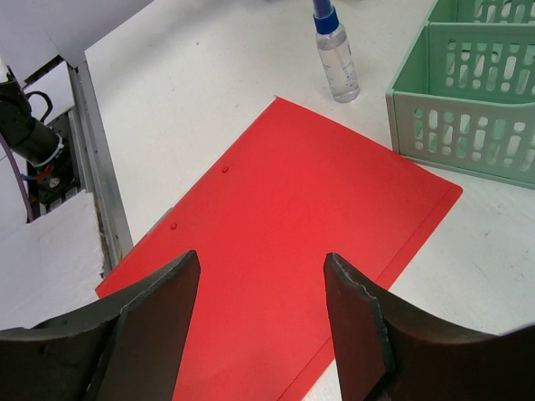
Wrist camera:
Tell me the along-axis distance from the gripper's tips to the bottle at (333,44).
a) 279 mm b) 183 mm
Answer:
a
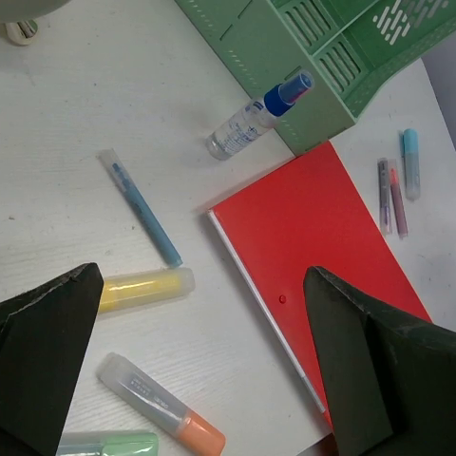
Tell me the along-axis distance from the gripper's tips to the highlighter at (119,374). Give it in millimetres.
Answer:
14 mm.
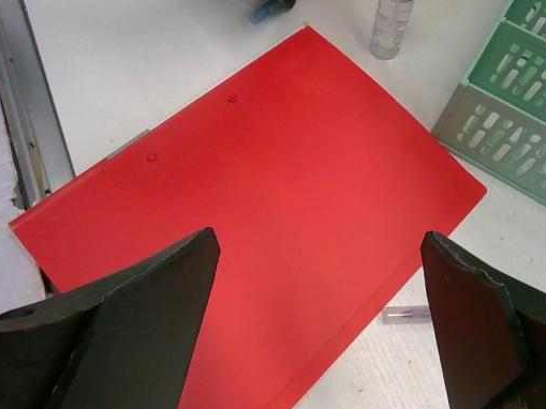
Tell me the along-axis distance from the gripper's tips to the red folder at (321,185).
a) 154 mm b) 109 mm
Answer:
a
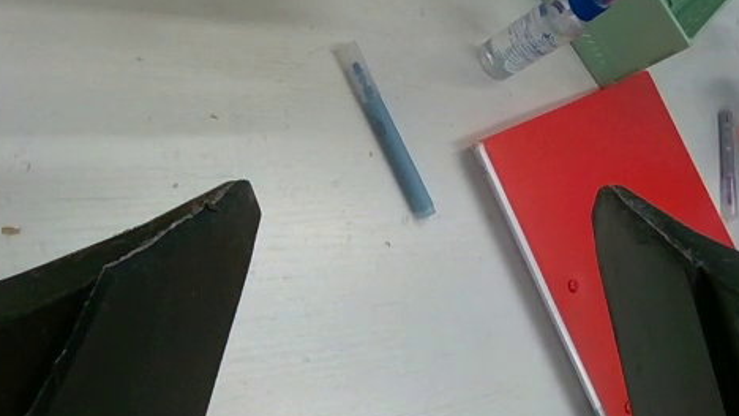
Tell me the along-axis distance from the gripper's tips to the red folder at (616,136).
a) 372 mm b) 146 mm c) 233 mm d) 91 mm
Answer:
c
